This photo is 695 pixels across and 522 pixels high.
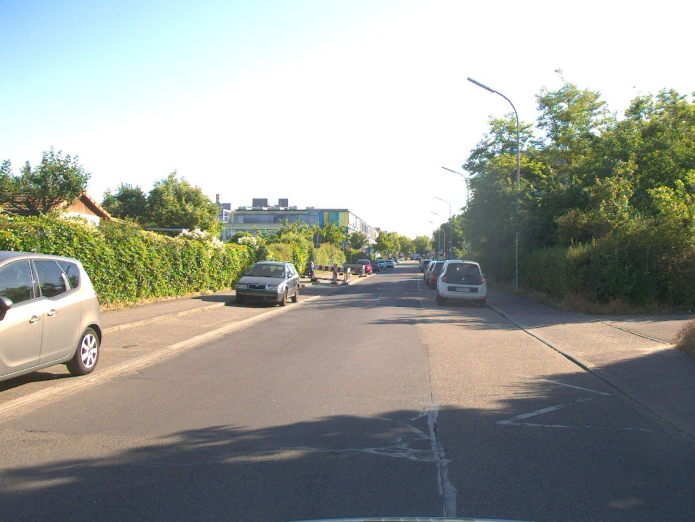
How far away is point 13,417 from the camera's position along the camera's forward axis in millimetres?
6763

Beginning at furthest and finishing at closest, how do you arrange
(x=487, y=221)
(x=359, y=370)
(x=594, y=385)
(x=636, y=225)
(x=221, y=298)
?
(x=487, y=221) > (x=221, y=298) > (x=636, y=225) > (x=359, y=370) > (x=594, y=385)

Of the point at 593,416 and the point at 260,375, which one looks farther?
the point at 260,375

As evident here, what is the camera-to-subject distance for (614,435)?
614 cm

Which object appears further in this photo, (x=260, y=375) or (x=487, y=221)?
(x=487, y=221)

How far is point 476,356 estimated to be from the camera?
11.2m

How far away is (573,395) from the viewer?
812cm

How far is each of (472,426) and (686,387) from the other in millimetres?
3679

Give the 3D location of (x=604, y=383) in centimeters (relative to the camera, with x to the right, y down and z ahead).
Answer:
(340, 154, 912)

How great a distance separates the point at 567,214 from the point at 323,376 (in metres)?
22.6

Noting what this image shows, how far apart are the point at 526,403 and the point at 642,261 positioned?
45.5 feet

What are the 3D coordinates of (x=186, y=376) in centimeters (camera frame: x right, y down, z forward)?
(-203, 140, 898)

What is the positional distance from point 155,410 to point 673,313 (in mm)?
16238

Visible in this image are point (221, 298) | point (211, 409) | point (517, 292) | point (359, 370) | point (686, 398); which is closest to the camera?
point (211, 409)

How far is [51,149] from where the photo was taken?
1823cm

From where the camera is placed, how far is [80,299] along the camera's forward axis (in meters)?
9.59

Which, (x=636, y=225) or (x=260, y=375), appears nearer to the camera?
(x=260, y=375)

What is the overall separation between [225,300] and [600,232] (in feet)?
43.2

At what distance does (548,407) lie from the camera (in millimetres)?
7317

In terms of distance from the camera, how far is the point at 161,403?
24.0 feet

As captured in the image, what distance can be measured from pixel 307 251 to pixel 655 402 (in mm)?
44734

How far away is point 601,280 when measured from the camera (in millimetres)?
19778

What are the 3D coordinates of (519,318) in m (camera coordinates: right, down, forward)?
(4.87, 1.55, 19.68)
